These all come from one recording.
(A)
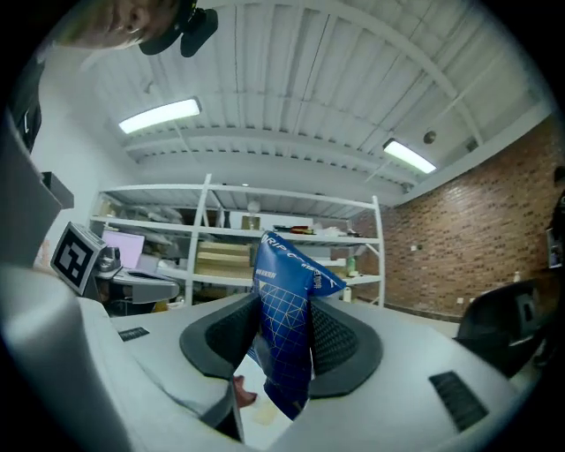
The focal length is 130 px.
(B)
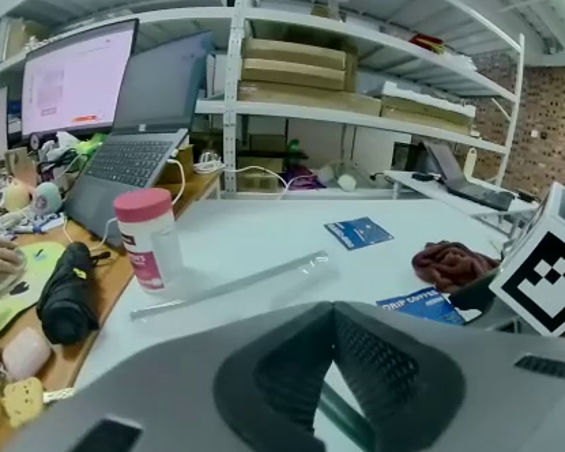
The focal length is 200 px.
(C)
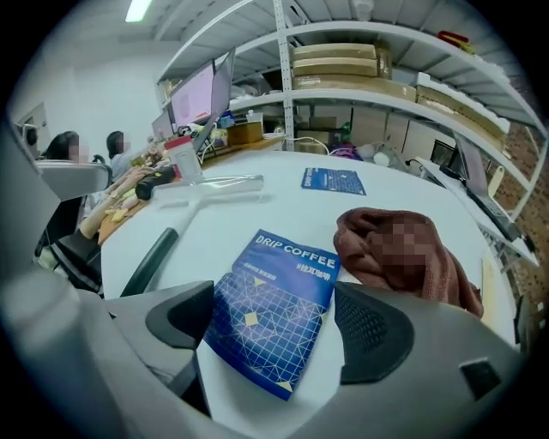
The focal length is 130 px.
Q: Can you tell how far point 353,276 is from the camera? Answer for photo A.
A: I'd estimate 1.50 metres.
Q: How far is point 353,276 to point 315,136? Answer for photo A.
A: It's about 2.31 metres.
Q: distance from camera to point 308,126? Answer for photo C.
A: About 0.92 metres from the camera.
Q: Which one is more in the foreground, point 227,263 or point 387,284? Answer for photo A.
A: Point 227,263 is closest.
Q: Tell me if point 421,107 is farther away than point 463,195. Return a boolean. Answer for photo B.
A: True
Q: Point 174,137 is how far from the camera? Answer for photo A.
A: About 1.74 metres.
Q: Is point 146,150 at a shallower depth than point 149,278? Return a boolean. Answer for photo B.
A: False
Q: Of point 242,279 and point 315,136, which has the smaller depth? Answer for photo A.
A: It's point 242,279.
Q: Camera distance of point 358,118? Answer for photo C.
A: 1.38 metres.
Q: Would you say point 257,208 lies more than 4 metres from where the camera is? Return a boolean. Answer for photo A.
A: False
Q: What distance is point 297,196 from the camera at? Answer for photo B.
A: Roughly 1.11 metres.
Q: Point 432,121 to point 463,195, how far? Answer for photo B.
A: My estimate is 0.64 metres.
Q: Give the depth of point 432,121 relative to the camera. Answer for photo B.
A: Its depth is about 1.00 metres.
